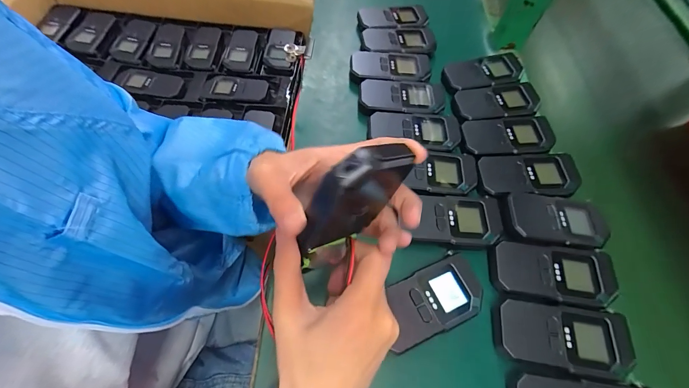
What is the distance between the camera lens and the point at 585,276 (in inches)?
13.29

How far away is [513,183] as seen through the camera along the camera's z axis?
0.356m

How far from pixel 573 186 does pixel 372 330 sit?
0.312 m

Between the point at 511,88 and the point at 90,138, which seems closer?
the point at 90,138

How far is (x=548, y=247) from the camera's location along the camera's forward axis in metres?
0.318

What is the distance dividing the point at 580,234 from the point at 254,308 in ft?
1.383

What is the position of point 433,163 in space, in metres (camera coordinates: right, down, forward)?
(0.106, -0.037, 0.365)

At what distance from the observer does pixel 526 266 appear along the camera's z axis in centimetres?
31.1

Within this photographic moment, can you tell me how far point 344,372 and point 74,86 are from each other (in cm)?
24.1

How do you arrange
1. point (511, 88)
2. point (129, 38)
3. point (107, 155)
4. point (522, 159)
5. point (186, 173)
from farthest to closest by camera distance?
point (129, 38) > point (511, 88) > point (522, 159) > point (186, 173) > point (107, 155)

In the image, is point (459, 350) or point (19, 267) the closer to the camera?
point (19, 267)

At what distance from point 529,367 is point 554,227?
145 mm

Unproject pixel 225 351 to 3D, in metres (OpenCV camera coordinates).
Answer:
(-0.162, 0.216, 0.417)

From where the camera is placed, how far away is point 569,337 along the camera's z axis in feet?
0.918

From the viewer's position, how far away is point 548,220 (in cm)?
33.2

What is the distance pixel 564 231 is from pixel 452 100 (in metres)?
0.213

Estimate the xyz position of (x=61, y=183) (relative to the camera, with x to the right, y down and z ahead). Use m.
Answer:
(-0.167, -0.006, 0.179)

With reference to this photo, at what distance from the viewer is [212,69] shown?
572 mm

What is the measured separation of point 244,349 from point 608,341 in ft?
1.333

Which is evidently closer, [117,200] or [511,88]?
[117,200]

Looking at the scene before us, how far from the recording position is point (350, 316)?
0.192 metres

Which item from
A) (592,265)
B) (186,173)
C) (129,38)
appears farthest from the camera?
(129,38)

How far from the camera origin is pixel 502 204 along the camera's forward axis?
34.2 cm
